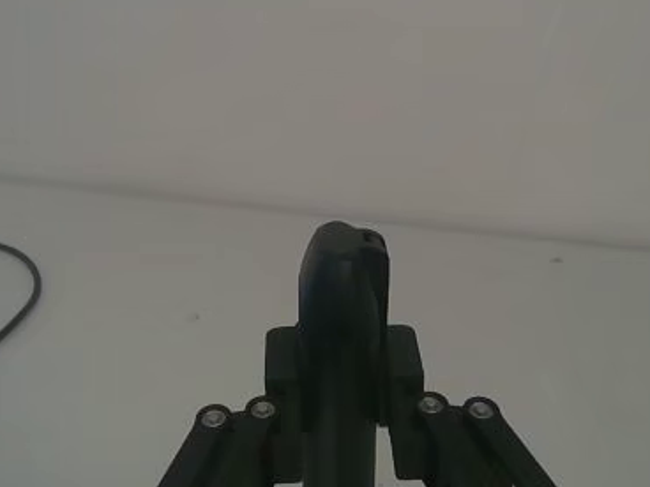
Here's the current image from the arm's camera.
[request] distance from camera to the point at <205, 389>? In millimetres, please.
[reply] It's 391 mm away.
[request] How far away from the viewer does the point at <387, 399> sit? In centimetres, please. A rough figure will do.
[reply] It's about 16 cm away.
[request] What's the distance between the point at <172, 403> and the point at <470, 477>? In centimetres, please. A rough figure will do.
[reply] Looks like 28 cm.
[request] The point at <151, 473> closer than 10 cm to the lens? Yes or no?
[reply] No.
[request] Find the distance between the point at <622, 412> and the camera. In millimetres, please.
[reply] Somewhere near 396 mm.
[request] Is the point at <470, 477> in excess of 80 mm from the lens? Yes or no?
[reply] Yes.
